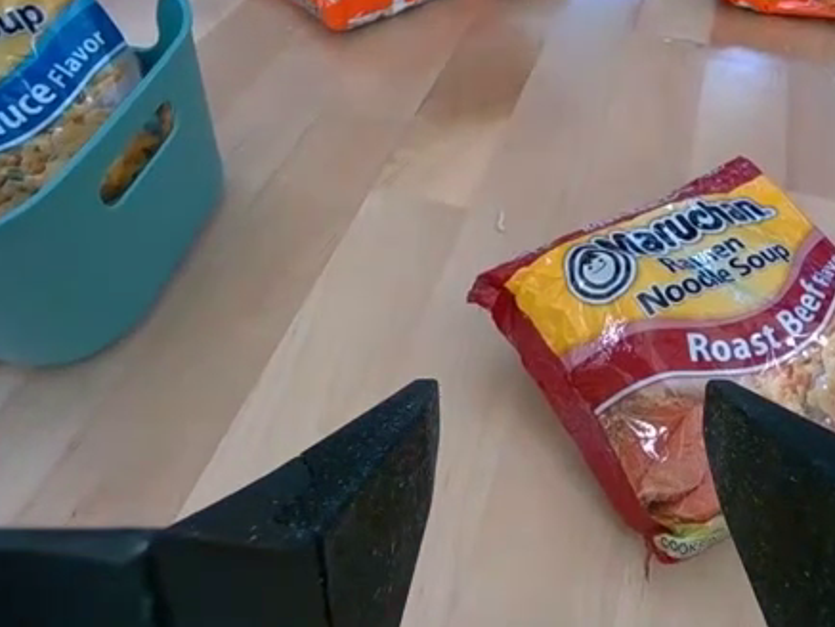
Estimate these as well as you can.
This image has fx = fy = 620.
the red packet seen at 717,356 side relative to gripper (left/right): Right.
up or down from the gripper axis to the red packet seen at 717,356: Down.
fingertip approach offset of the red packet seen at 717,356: 80 millimetres.
